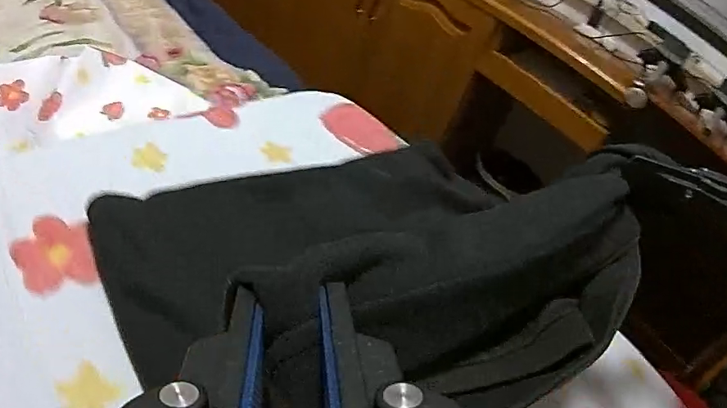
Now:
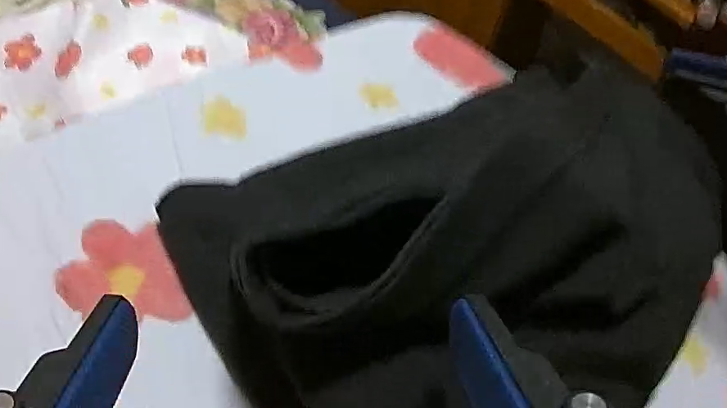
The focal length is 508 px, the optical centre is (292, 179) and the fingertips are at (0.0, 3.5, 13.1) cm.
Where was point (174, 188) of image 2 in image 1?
[99, 196]
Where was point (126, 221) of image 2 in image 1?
[66, 218]
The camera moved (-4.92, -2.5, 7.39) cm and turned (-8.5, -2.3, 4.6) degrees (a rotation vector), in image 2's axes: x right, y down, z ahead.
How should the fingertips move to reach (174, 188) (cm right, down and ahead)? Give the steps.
Same point in image 1: (99, 196)
Lens distortion: too large to triangulate
Depth: about 19.3 cm
Right of the camera = (x - centre x) * depth / focal length = (174 - 292) * 19.3 / 508 = -4.5 cm
Down from the camera = (y - centre y) * depth / focal length = (188 - 179) * 19.3 / 508 = 0.3 cm
From the fingertips = (right, down, depth) - fingertips = (-4.5, 0.3, 19.3) - (0.0, 3.5, 13.1) = (-4.5, -3.2, 6.2) cm
Between the fingers? no
